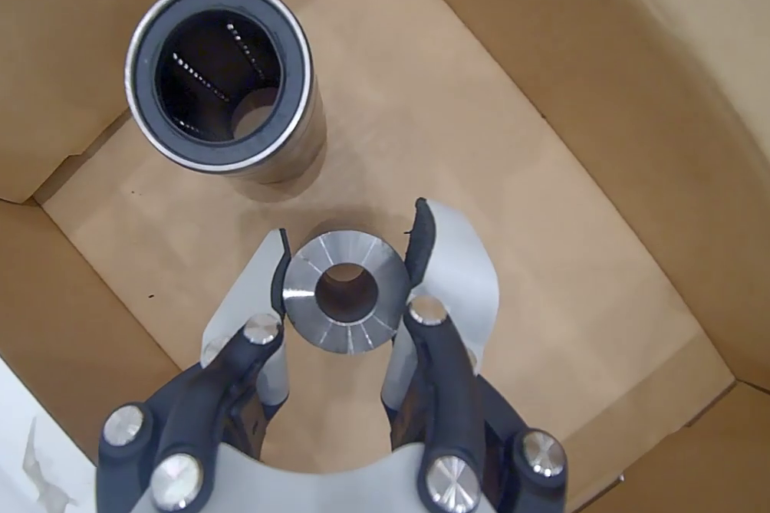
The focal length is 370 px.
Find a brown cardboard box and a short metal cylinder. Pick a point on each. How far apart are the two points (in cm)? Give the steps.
Brown cardboard box: pixel (645, 208), depth ≈ 13.5 cm
Short metal cylinder: pixel (222, 93), depth ≈ 13.9 cm
Offset in the image plane ≈ 16.9 cm
Depth offset = 13.9 - 13.5 = 0.4 cm
Distance = √(offset in the image plane² + depth offset²) = √(16.9² + 0.4²) = 16.9 cm
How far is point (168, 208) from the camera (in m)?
0.169
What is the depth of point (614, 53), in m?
0.101
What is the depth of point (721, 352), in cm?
15.0
